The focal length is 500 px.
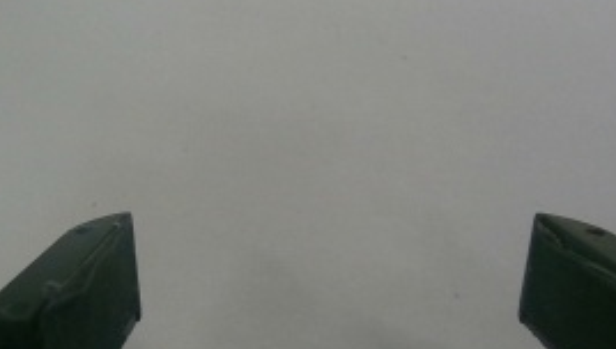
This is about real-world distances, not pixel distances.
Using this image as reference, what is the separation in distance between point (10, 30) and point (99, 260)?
0.480 ft

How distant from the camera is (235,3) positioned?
0.682ft

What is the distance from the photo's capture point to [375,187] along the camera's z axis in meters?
0.165

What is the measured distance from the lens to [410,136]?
179 millimetres

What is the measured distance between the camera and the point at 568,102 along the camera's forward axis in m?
0.199

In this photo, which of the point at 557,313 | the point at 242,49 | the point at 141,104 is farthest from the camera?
the point at 242,49

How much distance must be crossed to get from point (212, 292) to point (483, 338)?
0.256 ft

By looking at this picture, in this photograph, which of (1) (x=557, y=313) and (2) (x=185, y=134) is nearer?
(1) (x=557, y=313)

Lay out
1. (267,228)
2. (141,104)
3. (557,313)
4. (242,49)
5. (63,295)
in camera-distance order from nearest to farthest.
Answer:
1. (63,295)
2. (557,313)
3. (267,228)
4. (141,104)
5. (242,49)

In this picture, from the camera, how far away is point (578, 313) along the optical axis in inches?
3.22

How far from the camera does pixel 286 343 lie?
132 millimetres

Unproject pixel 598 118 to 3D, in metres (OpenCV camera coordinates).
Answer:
(0.111, -0.021, 0.196)

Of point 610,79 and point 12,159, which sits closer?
point 12,159

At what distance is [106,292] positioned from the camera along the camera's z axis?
78mm

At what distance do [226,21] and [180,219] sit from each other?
0.296 ft

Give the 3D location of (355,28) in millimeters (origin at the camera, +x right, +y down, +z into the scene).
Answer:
(19, -59, 208)

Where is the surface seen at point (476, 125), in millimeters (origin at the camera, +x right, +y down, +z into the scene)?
(61, -18, 187)

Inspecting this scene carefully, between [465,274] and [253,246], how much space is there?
0.064 m

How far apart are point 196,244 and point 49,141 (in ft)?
0.199

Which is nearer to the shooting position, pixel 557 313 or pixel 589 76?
pixel 557 313

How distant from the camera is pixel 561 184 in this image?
6.93 inches

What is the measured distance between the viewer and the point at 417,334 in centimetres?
13.9
